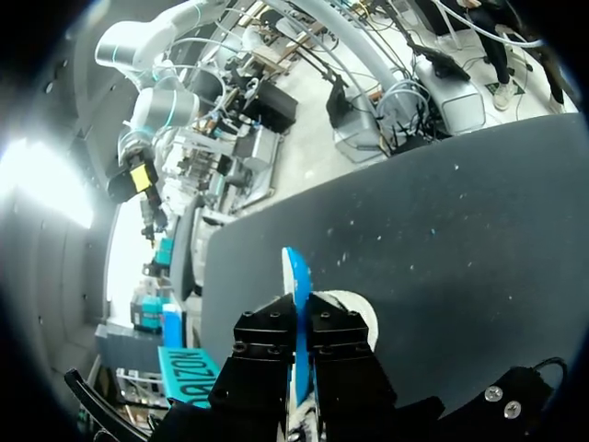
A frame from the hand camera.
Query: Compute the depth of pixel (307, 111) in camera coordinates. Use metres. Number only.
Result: 1.802
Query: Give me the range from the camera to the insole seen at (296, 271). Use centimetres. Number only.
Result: 11.5
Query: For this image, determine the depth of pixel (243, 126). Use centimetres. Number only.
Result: 205.5
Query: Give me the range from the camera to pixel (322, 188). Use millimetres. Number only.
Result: 258
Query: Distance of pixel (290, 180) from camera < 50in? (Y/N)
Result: N
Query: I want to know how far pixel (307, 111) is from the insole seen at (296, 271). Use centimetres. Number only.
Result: 209.3
